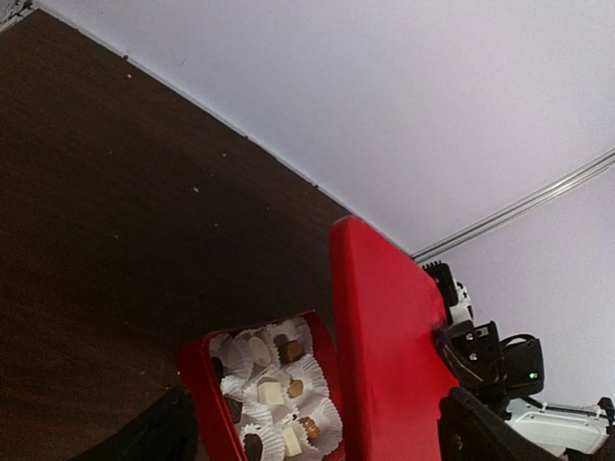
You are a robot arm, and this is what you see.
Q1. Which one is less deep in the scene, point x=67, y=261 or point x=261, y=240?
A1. Point x=67, y=261.

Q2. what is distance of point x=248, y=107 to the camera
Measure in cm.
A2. 54.4 cm.

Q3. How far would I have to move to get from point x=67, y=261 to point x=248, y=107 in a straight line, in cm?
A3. 41.5 cm.

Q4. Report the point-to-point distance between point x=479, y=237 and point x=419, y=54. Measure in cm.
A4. 64.5 cm.

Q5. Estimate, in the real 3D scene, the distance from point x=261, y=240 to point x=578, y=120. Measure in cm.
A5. 81.1 cm.

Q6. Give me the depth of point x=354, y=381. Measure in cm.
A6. 13.8 cm.

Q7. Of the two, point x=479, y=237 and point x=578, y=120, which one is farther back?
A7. Point x=479, y=237.

